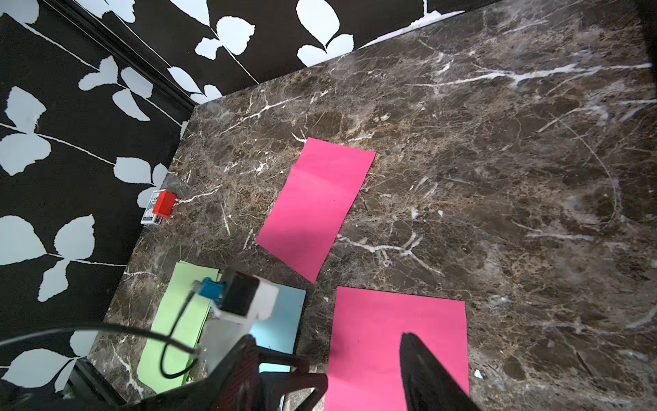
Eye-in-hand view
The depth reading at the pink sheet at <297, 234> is 38 centimetres.
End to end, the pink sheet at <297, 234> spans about 21 centimetres.
